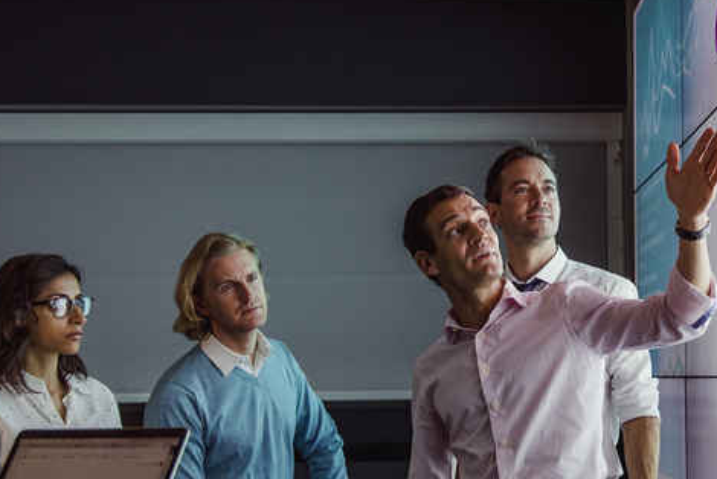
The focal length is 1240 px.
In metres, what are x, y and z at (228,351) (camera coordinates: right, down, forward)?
(-0.34, 0.30, 3.35)

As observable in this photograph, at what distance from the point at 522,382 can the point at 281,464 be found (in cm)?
135

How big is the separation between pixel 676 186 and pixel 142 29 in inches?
144

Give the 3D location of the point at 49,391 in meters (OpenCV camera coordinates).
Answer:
(-0.80, 0.40, 3.36)

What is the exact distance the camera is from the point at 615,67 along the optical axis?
499 cm

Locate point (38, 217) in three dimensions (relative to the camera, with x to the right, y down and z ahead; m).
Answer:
(-1.28, -0.09, 5.25)

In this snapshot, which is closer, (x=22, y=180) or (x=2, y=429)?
(x=2, y=429)

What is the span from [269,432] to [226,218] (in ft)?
6.56

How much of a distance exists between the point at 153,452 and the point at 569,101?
3459mm

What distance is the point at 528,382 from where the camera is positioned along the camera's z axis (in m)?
2.15

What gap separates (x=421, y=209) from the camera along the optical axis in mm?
2322

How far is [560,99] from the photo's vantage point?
16.5 feet

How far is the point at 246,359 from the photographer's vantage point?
336 centimetres

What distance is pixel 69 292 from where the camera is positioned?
3.37 meters

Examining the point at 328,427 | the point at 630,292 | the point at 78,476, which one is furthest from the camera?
the point at 328,427

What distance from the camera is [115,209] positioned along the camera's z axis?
5.23m

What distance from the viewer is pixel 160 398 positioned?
3.23 meters

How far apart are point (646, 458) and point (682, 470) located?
2.52 feet

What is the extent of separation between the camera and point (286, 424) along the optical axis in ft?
11.1

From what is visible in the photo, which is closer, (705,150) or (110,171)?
(705,150)

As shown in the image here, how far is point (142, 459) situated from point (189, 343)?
10.9 feet

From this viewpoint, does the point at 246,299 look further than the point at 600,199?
No

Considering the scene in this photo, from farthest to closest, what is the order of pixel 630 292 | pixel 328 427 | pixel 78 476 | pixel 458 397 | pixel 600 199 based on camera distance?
1. pixel 600 199
2. pixel 328 427
3. pixel 630 292
4. pixel 458 397
5. pixel 78 476
